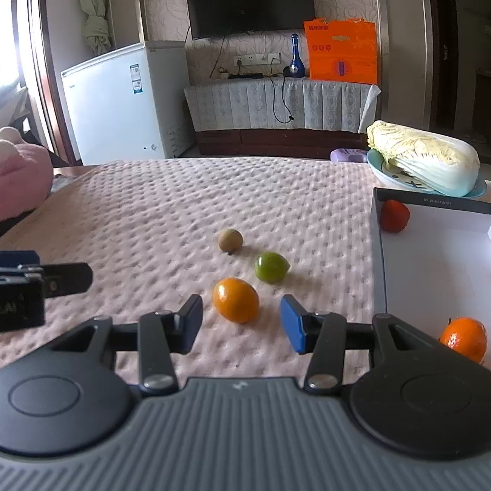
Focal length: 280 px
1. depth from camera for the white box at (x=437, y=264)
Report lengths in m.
I'd estimate 0.228 m.
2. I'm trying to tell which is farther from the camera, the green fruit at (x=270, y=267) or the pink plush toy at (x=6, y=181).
the pink plush toy
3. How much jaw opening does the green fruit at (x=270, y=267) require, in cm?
Roughly 3.0 cm.
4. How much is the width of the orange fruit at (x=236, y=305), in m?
0.037 m
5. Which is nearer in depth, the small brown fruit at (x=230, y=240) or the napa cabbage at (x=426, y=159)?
Pretty sure it's the small brown fruit.
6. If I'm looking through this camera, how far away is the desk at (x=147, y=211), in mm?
That's 380 mm.
